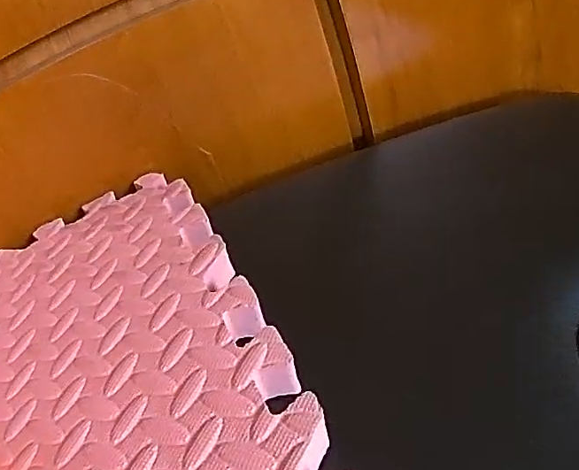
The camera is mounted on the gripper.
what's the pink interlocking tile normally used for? It's normally joined with other tiles to make a cushioned floor covering.
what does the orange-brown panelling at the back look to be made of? varnished wood
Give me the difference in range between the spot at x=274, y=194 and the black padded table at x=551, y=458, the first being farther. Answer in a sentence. From the camera, the spot at x=274, y=194 is more distant than the black padded table at x=551, y=458 by 0.206 meters.
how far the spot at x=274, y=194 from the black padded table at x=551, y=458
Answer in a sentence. The black padded table at x=551, y=458 lies at a distance from the spot at x=274, y=194 of about 0.273 meters.
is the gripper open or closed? Can't tell, the gripper's jaws aren't clearly visible in this view.
